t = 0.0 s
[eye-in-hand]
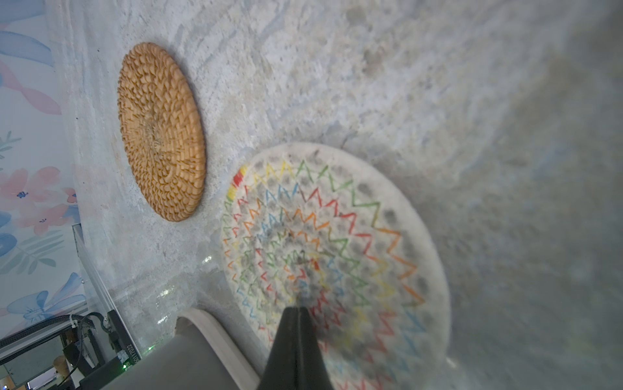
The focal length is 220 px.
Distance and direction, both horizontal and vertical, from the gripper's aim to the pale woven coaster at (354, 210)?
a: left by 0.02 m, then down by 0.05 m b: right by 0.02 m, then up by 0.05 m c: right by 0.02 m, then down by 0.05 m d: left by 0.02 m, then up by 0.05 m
b
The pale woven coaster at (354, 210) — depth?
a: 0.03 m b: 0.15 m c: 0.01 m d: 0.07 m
d
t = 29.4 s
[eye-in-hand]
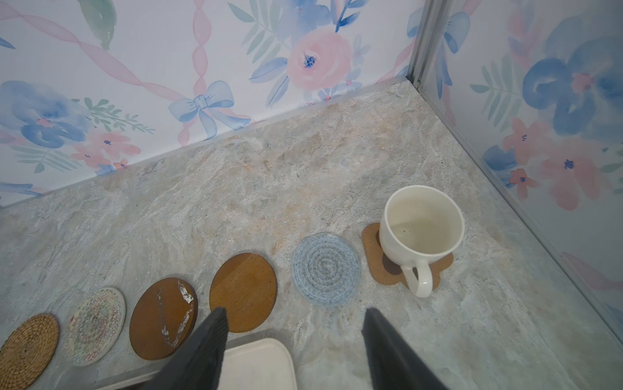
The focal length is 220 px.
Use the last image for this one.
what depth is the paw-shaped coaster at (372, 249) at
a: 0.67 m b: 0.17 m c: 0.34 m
c
